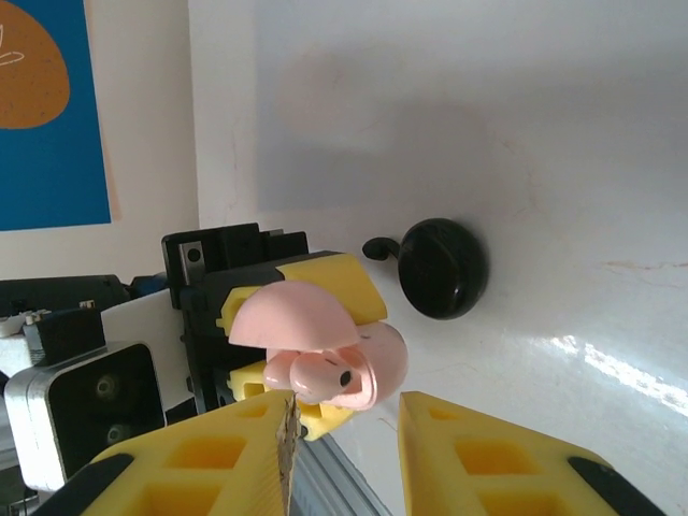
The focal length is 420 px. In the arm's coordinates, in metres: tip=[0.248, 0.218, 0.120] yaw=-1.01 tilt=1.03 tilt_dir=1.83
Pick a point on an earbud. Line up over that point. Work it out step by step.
Earbud: pixel (318, 375)
Where the gripper would land: (607, 319)
Offset right in the picture ≈ -0.021 m
Offset up in the picture ≈ -0.002 m
Picture right, in the arm's axes = (cos(yaw), sin(yaw)) = (cos(-1.01), sin(-1.01)) = (0.532, -0.847)
Picture up, in the arm's axes = (-sin(yaw), cos(yaw)) = (0.847, 0.532)
Move = offset right × picture right + offset up × picture up = -0.021 × (0.532, -0.847) + (-0.002) × (0.847, 0.532) = (-0.013, 0.017) m
New position = tip + move = (0.248, 0.218) + (-0.013, 0.017) = (0.235, 0.235) m
Length of the move = √((-0.013)² + 0.017²) = 0.021 m
Already lined up (within 0.02 m)? 0.021 ≥ 0.02, so no
